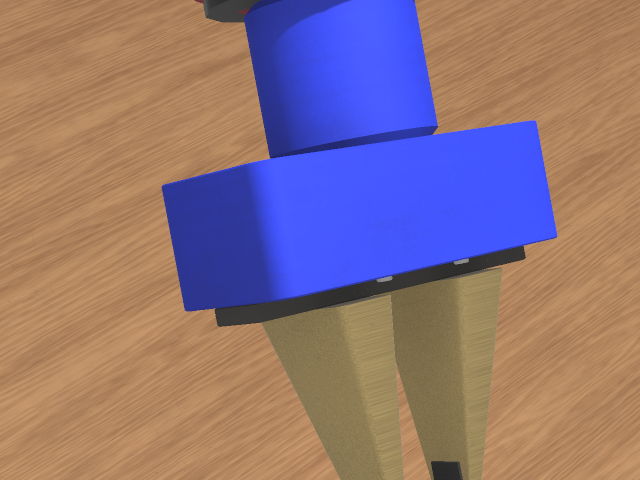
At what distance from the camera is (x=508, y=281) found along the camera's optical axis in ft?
5.950

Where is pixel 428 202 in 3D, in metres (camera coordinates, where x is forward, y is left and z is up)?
(0.438, -0.034, 0.012)

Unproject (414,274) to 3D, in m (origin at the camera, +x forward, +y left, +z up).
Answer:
(0.456, -0.031, -0.011)

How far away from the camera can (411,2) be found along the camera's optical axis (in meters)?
0.449

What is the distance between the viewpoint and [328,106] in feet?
1.420

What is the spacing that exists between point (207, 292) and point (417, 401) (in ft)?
0.300

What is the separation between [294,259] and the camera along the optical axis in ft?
1.323

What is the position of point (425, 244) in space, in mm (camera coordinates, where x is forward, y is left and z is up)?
(436, -33, -1)

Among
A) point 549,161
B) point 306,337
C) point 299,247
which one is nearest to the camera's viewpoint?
point 299,247

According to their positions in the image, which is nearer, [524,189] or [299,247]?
[299,247]

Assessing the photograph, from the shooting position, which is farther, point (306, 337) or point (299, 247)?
point (306, 337)

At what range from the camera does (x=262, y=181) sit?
1.320ft

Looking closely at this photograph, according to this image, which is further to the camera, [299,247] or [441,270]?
[441,270]

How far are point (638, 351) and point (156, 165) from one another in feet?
2.169

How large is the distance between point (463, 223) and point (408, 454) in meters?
1.197

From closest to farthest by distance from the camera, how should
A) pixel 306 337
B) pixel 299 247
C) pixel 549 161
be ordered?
1. pixel 299 247
2. pixel 306 337
3. pixel 549 161

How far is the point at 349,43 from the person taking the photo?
0.432 meters

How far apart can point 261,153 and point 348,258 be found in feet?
4.766

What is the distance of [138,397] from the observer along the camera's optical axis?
1585mm

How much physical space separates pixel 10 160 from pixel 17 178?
0.100 ft

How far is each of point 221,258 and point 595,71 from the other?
1.769 m

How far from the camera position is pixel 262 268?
15.99 inches

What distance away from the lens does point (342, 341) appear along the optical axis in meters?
0.426
